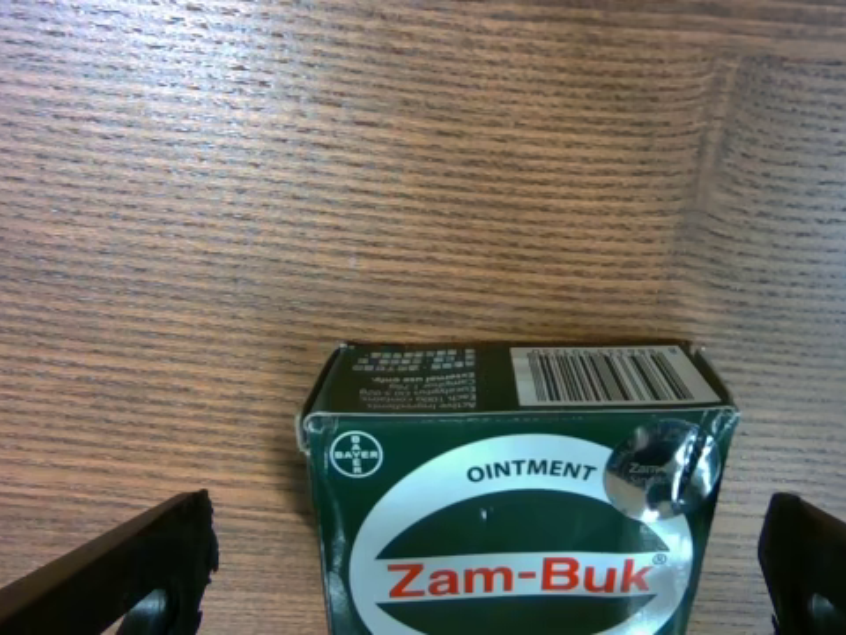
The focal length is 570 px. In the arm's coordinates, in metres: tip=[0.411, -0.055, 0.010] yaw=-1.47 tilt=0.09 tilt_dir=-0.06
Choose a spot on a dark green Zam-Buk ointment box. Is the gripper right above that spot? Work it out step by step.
Dark green Zam-Buk ointment box: pixel (517, 494)
Spot straight below the gripper: (486, 521)
Gap right in the image ≈ 0.004 m
Gap up in the image ≈ 0.011 m
Image right, in the arm's axes = (cos(yaw), sin(yaw)) = (cos(-1.47), sin(-1.47)) = (0.101, -0.995)
Image up, in the arm's axes = (-sin(yaw), cos(yaw)) = (0.995, 0.101)
Move = gap right × image right + gap up × image up = 0.004 × (0.101, -0.995) + 0.011 × (0.995, 0.101) = (0.011, -0.003) m
New position = tip + move = (0.411, -0.055) + (0.011, -0.003) = (0.422, -0.058) m
Distance to move = √(0.011² + (-0.003)²) = 0.011 m
Lined up (within 0.02 m)? 0.011 < 0.02, so yes
